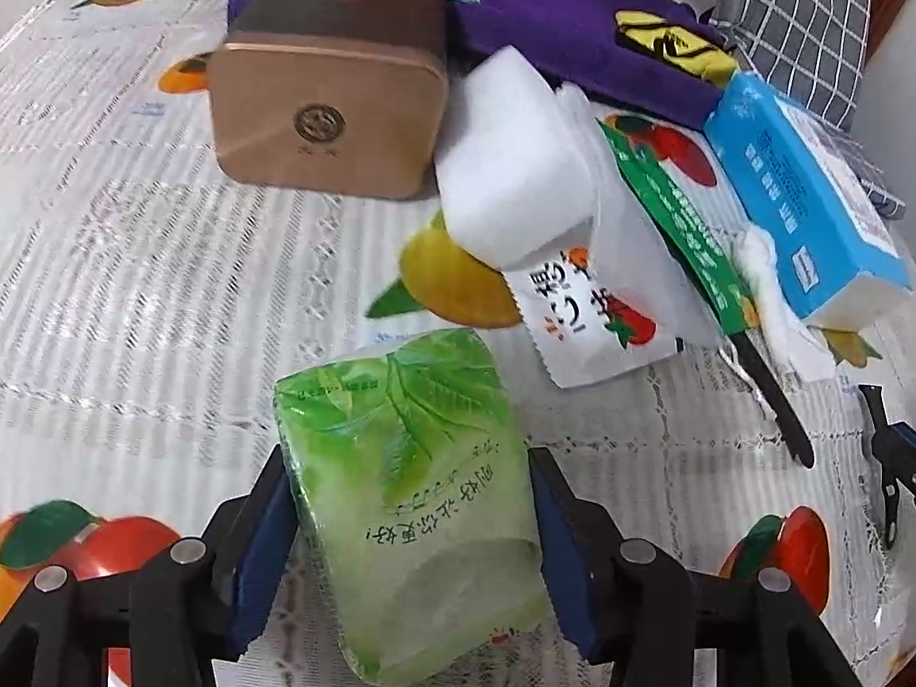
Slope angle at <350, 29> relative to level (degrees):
2°
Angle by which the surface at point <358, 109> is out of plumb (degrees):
3°
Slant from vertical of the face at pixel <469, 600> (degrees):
68°
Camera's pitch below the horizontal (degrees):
58°
